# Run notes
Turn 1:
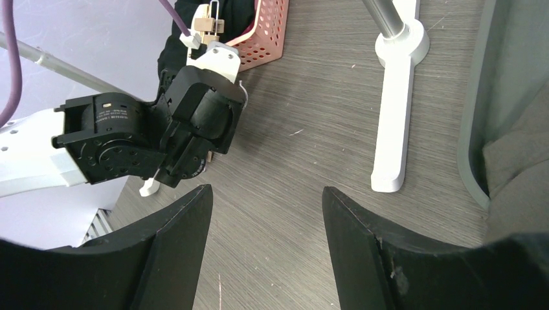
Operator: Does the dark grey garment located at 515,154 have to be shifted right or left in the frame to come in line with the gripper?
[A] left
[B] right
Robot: [A] left
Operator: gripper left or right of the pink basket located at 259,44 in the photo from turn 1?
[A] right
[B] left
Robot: [A] right
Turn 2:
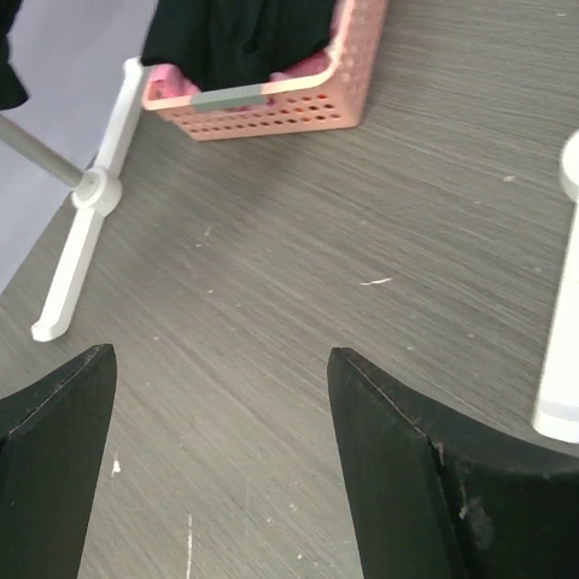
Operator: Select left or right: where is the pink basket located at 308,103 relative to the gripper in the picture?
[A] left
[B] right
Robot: [B] right
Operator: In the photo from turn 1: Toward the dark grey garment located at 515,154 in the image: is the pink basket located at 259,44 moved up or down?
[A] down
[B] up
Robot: [A] down
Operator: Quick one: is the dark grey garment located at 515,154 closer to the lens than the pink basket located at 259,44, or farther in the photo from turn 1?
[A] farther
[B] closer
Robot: [B] closer
